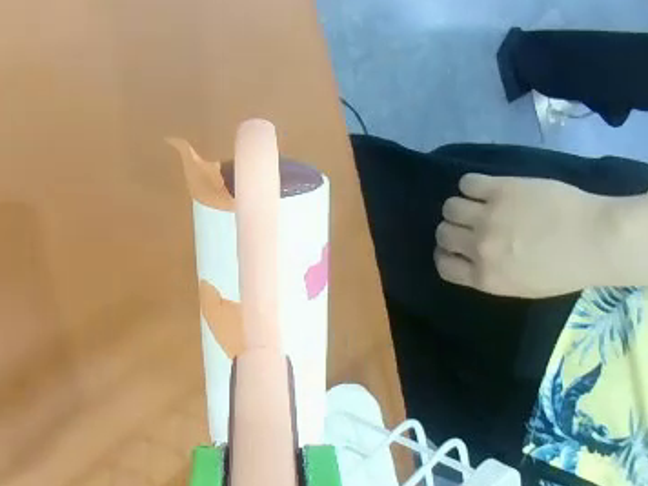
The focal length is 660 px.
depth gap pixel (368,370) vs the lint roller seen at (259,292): 271 mm.
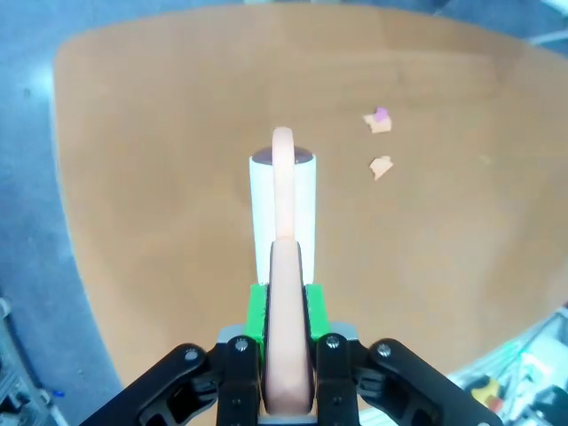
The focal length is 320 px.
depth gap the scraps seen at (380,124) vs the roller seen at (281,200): 207 mm.
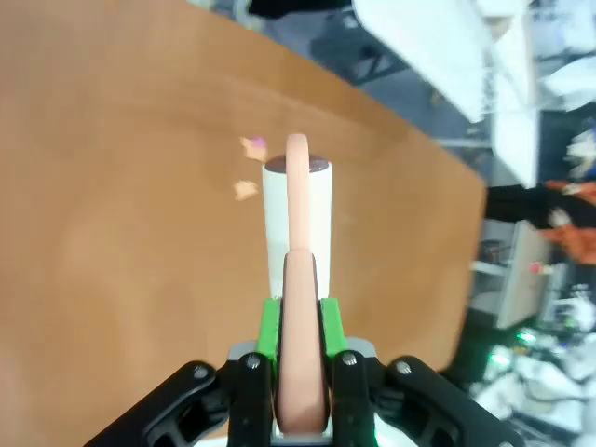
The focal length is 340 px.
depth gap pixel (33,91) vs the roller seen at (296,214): 84 mm.
